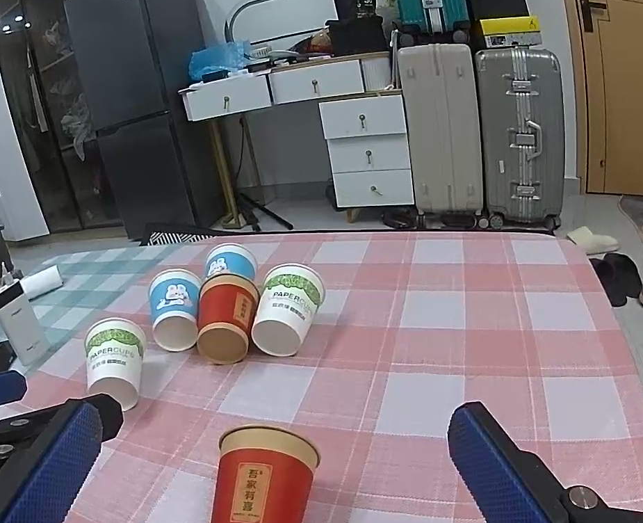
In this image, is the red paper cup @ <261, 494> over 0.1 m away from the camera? yes
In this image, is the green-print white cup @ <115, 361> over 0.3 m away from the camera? yes
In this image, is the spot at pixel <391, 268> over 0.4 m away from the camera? yes
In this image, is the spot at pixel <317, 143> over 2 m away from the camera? yes
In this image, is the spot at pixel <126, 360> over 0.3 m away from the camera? yes
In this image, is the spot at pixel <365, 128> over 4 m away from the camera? no
